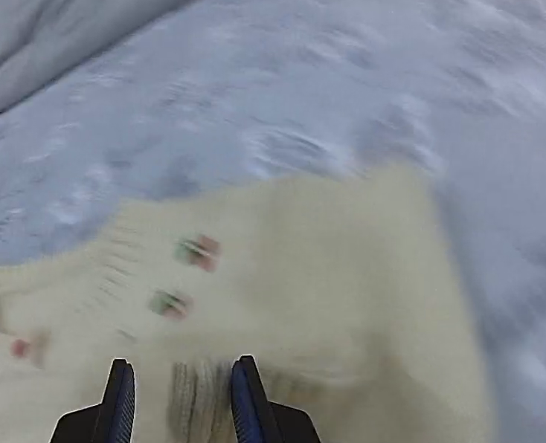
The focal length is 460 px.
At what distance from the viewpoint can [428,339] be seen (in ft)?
0.521

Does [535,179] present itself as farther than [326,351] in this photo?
Yes

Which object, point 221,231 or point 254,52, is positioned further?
point 254,52

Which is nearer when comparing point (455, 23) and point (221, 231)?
point (221, 231)

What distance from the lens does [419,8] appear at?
41.7 cm

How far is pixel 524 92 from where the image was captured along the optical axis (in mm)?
275

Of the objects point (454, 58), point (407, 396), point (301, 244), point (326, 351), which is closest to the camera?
point (407, 396)

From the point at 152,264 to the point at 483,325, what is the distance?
0.175 m

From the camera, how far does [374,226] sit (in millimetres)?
200

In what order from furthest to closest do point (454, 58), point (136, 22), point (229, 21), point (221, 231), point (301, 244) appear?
point (136, 22) > point (229, 21) > point (454, 58) > point (221, 231) > point (301, 244)

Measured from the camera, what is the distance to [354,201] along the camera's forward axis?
21.4 centimetres

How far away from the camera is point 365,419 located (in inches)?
5.82

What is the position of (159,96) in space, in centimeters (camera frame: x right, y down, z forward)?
(-11.5, -13.2, 46.2)

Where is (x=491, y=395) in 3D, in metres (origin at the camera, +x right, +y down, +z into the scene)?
(0.088, 0.064, 0.157)

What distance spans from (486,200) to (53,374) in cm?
24.6

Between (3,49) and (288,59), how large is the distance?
0.641 m

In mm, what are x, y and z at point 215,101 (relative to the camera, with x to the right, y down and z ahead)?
(-49, -109, 408)

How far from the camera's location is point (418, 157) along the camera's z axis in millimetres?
266

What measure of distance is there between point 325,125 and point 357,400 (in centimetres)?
20.8

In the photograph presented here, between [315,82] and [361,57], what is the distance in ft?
0.164

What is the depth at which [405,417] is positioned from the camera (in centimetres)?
14.3

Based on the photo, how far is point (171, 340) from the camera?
211 mm

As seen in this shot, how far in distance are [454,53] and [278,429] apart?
13.27 inches
